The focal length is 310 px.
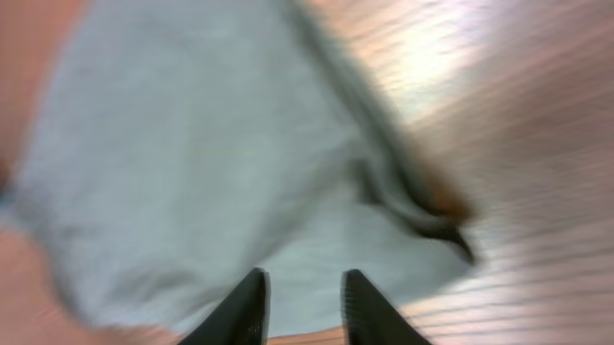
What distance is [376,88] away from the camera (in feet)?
0.577

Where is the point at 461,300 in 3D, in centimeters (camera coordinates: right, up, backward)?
(9.8, -8.0, -19.2)

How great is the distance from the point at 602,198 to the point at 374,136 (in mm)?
111

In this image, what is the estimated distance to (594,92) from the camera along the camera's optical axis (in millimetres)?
134

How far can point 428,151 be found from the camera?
174 millimetres

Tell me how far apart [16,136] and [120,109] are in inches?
9.36

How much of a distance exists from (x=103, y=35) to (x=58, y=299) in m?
0.500

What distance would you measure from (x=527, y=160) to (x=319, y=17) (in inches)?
5.24

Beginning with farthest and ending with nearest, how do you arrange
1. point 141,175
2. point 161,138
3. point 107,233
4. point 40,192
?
point 40,192 > point 107,233 > point 141,175 > point 161,138

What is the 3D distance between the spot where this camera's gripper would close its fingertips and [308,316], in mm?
186

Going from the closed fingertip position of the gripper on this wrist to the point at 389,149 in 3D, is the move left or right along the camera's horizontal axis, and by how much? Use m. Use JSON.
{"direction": "right", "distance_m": 0.051}

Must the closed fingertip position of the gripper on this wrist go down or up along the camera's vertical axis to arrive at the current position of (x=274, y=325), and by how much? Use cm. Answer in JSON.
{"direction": "down", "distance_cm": 10.6}

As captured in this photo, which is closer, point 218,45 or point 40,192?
point 218,45

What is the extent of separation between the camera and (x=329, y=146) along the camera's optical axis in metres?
0.201

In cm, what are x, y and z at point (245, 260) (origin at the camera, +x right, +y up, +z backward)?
(-5.2, -7.8, -27.4)

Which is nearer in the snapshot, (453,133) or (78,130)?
(453,133)

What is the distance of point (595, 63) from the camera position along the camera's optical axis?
131 millimetres

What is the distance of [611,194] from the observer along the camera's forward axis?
0.142m

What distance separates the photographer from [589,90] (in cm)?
13.4

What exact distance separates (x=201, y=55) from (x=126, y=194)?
189 millimetres

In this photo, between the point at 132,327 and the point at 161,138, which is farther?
the point at 132,327

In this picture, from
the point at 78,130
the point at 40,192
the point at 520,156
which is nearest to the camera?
the point at 520,156

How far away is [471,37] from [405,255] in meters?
0.130

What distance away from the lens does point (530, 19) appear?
13.6 cm

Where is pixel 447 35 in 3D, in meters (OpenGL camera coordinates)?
(0.070, 0.067, -0.152)

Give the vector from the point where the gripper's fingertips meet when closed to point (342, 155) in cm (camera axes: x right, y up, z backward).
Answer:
(2.5, 4.5, -10.4)

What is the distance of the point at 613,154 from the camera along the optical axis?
0.137m
